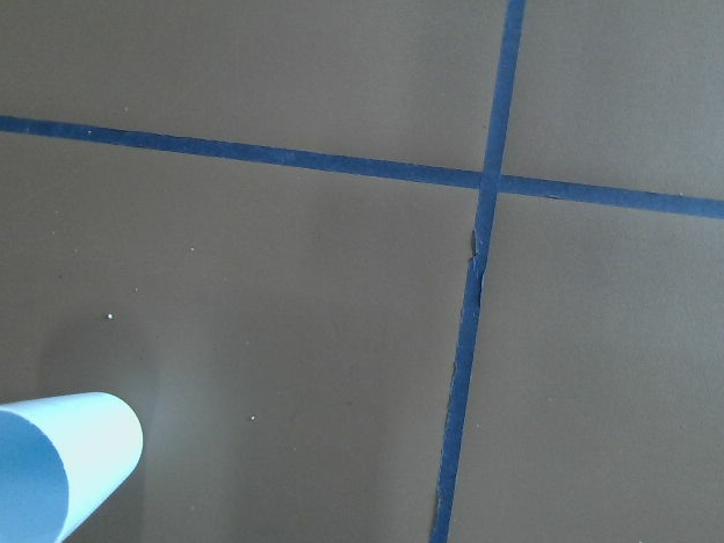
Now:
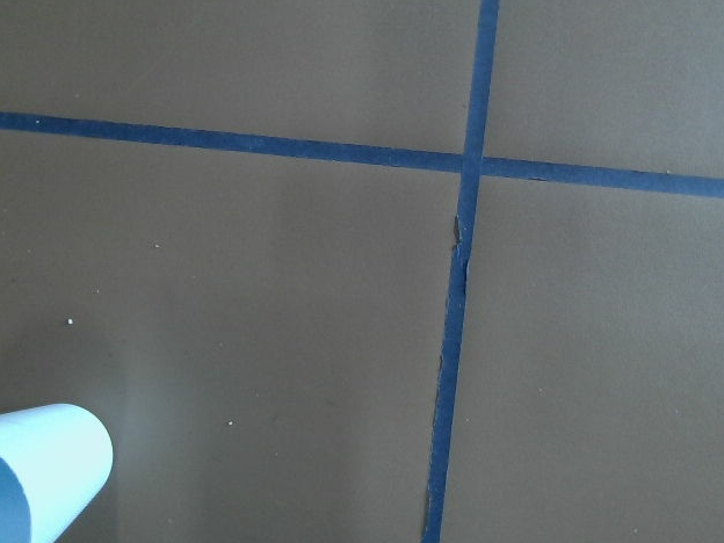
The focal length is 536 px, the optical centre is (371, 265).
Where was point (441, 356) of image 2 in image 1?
[455, 363]
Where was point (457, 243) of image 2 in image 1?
[474, 255]
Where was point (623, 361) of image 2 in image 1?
[632, 376]
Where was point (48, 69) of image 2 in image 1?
[101, 83]
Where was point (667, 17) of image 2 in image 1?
[683, 46]
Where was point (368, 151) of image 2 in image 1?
[392, 166]
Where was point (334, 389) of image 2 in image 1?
[352, 390]
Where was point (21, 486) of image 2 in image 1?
[62, 462]
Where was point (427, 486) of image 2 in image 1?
[437, 488]
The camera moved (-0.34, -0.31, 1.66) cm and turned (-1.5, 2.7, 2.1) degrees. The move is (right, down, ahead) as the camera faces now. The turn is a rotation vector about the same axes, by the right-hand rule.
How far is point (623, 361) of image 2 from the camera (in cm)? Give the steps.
In image 1: (632, 376)
Lens distortion: small
Without the rotation = (632, 376) rotated by (1.5, -2.7, -2.1) degrees = (604, 350)
Shift in x = 604 - 623 = -19 px
Pixels from centre = 604 - 371 = 233 px
Depth = (focal length × move right - pixels from centre × move ahead) / shift = (536 × (-0.34) - 233 × 1.66) / (-19) = (-182.24 - 386.78) / (-19) = -569.02 / (-19) = 29.9 cm
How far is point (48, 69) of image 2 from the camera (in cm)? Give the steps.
In image 1: (101, 83)
Lens distortion: small
Without the rotation = (101, 83) rotated by (1.5, -2.7, -2.1) degrees = (59, 73)
Shift in x = 59 - 48 = 11 px
Pixels from centre = 59 - 371 = -312 px
Depth = (focal length × move right - pixels from centre × move ahead) / shift = (536 × (-0.34) - (-312) × 1.66) / 11 = (-182.24 - (-517.92)) / 11 = 335.68 / 11 = 30.5 cm
